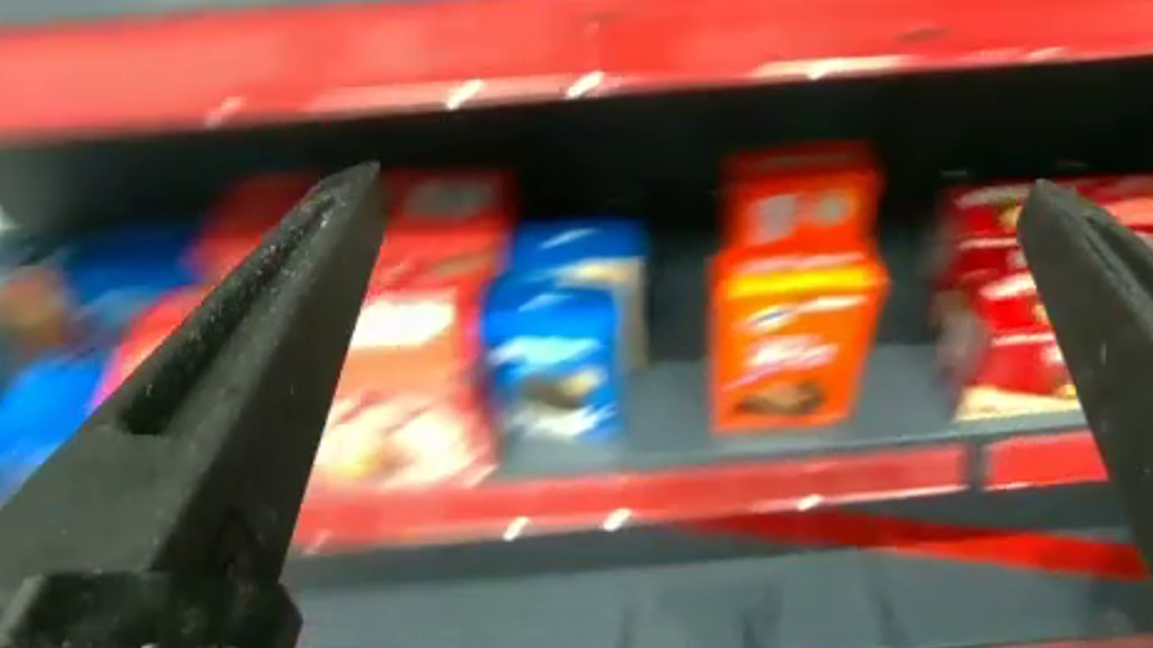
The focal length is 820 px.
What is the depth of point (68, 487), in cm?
7.0
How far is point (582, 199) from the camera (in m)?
0.81
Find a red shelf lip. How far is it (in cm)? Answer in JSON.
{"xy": [277, 63], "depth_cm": 32.7}
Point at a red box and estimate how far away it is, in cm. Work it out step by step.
Location: (801, 187)
Edges: (726, 196), (878, 196)
Size in pixels = 878 − 726 = 152 px
Actual size ≈ 11.4 cm
Depth = focal length × actual size ÷ size in pixels = 820 × 11.4 ÷ 152 = 61.5 cm
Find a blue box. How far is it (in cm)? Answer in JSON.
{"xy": [547, 326], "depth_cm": 56.3}
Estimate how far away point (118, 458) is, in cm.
7.3
